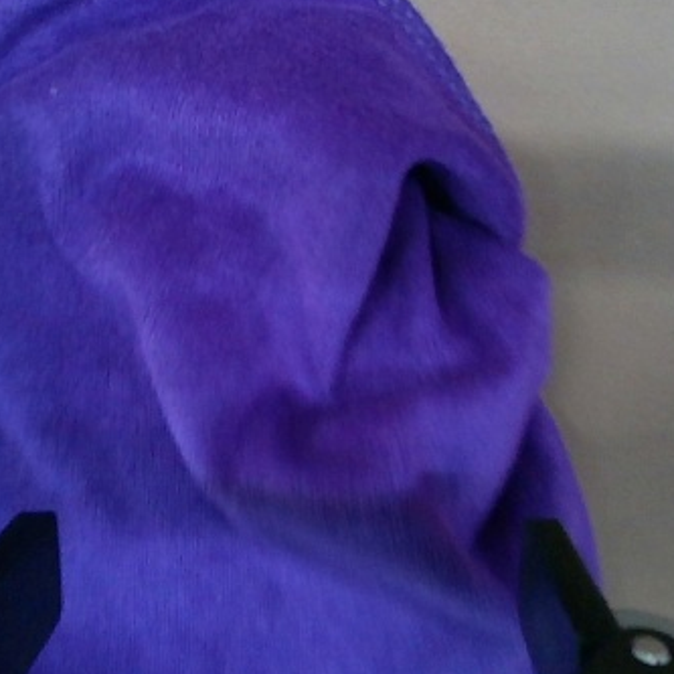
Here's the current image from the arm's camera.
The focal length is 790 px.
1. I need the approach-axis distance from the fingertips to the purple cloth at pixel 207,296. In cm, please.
1.4 centimetres
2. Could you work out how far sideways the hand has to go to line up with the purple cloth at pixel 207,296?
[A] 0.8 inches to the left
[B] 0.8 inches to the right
[A]
